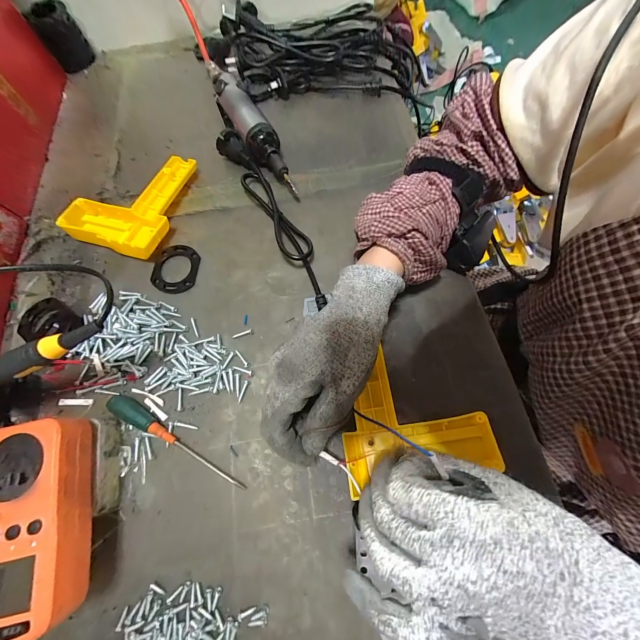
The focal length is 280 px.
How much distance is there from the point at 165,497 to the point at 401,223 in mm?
306

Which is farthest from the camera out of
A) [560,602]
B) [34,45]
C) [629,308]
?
[34,45]

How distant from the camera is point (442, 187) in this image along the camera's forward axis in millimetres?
248

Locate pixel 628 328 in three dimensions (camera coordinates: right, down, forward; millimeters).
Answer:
(203, 5, 184)

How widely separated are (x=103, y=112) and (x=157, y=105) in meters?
0.080

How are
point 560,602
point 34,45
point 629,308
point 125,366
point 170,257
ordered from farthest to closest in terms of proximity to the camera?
point 34,45
point 170,257
point 125,366
point 629,308
point 560,602

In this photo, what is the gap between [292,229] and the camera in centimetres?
32.0

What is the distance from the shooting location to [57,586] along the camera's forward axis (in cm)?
17.5

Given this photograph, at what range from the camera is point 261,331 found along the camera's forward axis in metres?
0.291

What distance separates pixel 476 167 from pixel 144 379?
0.377m

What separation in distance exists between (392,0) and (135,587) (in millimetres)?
1354

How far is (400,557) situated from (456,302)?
222 millimetres

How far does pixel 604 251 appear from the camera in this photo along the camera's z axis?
0.641ft

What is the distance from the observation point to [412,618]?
0.145 metres

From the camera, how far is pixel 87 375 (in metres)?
0.277

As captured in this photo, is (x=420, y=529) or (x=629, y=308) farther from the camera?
(x=629, y=308)

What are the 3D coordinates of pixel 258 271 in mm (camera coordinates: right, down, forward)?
(-70, -55, 316)

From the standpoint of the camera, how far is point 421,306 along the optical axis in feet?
0.952

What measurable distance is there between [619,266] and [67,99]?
712 mm

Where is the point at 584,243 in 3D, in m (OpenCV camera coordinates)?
(0.199, -0.057, 0.210)

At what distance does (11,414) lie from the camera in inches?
10.27

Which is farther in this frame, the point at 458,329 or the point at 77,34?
the point at 77,34

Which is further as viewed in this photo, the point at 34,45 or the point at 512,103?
the point at 34,45
